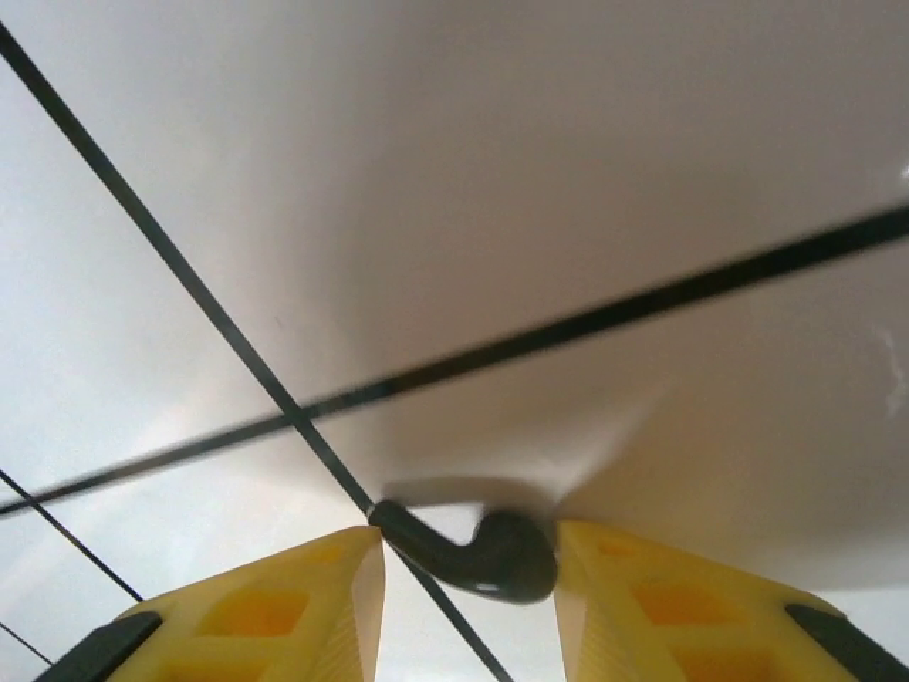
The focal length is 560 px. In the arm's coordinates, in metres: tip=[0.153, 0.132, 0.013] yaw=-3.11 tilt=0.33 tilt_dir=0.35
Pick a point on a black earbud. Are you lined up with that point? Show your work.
Black earbud: at (476, 551)
Where the gripper would land: (466, 554)
Offset right in the image: about 0.001 m
Offset up in the image: about 0.000 m
Image right, in the arm's axes = (cos(yaw), sin(yaw)) = (cos(-3.11), sin(-3.11)) = (-1.000, -0.032)
Image up, in the arm's axes = (-sin(yaw), cos(yaw)) = (0.032, -1.000)
Move = offset right * image right + offset up * image up = 0.001 * (-1.000, -0.032) + 0.000 * (0.032, -1.000) = (-0.001, 0.000) m
New position = tip + move = (0.153, 0.132) + (-0.001, 0.000) = (0.152, 0.132) m
Distance to move = sqrt((-0.001)^2 + 0.000^2) = 0.001 m
Lined up (within 0.02 m)? 0.001 < 0.02, so yes
